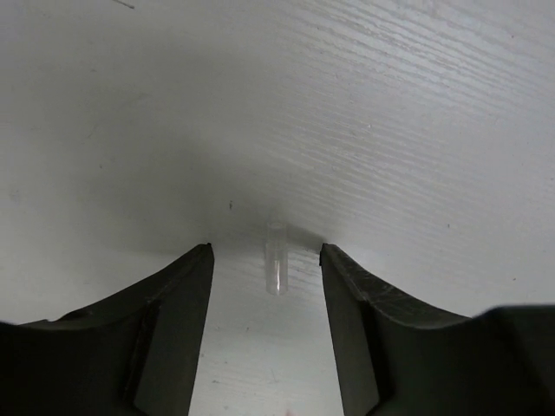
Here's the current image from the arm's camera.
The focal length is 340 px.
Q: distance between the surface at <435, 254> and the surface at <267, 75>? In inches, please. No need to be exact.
About 4 in.
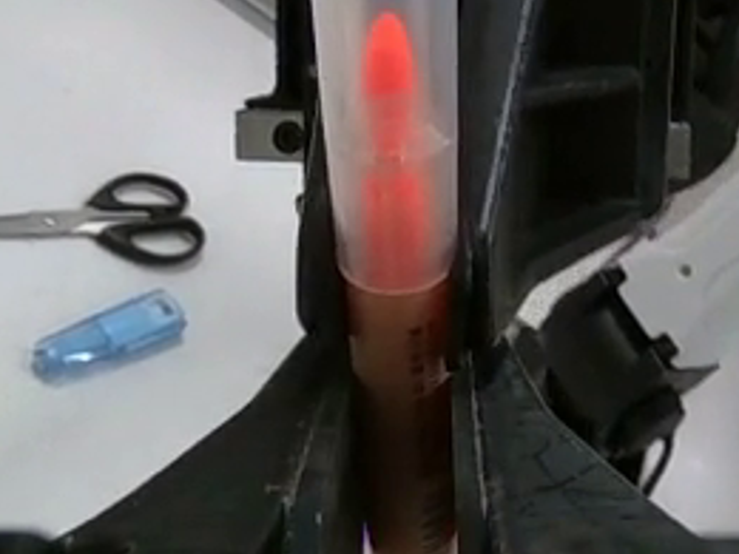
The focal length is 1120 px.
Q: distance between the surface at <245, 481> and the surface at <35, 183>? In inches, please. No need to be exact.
About 22 in.
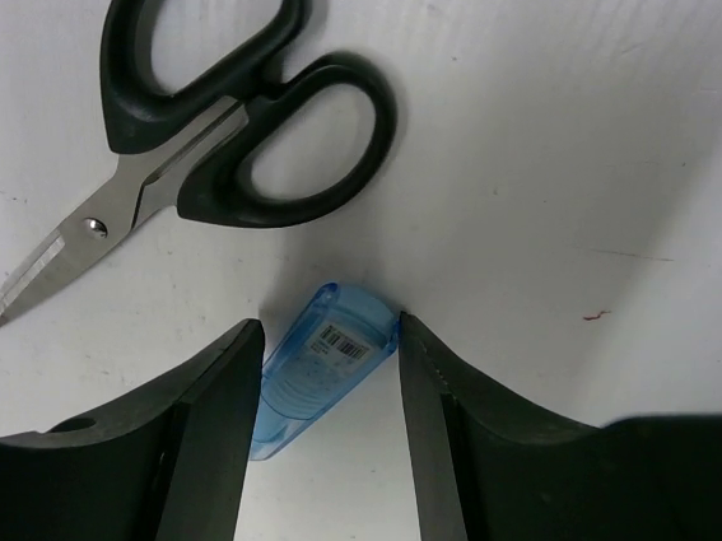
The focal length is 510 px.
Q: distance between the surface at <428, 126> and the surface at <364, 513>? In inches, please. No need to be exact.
About 7 in.
